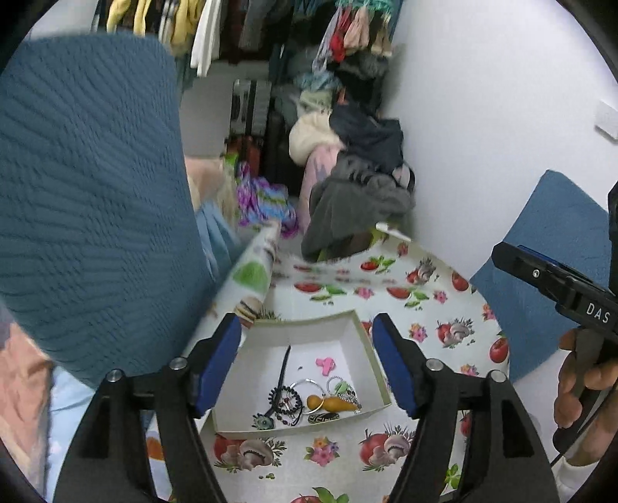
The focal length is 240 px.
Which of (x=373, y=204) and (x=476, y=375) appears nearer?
(x=476, y=375)

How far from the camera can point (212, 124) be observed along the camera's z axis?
181.2cm

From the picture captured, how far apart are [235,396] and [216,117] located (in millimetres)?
2173

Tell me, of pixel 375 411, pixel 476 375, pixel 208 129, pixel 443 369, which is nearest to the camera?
pixel 443 369

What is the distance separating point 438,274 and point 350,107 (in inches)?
34.23

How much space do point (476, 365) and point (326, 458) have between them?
15.94 inches

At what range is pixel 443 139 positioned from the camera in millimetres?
816

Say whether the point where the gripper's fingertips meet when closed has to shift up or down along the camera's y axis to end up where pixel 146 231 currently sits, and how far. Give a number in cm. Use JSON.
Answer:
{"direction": "up", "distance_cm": 6.5}

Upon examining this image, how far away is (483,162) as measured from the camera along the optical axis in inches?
24.36

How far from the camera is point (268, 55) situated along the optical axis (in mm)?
1408

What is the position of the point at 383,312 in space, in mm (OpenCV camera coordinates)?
(184, 135, 538)

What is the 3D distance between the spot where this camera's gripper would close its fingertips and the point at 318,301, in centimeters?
41.1

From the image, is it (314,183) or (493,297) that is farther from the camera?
(314,183)

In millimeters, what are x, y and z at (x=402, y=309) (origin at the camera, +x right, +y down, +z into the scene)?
(241, 134, 550)

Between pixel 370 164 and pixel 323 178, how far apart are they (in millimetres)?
273

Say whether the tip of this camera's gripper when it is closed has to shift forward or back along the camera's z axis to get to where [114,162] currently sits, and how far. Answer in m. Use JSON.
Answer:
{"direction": "forward", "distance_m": 0.035}

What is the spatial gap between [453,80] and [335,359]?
3.805ft

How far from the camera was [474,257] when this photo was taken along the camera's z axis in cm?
67.8

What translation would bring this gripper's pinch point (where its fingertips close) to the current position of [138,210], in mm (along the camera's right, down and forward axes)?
(-196, -87, 94)

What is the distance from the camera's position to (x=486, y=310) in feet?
1.591

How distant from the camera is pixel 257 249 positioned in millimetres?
570

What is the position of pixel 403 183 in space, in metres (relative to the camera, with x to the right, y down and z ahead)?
(0.447, -0.335, 1.002)

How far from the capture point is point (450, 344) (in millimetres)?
485

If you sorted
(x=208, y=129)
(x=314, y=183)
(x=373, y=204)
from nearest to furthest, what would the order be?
(x=373, y=204)
(x=314, y=183)
(x=208, y=129)

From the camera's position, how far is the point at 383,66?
1.180 metres

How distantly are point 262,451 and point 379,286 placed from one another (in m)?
0.495
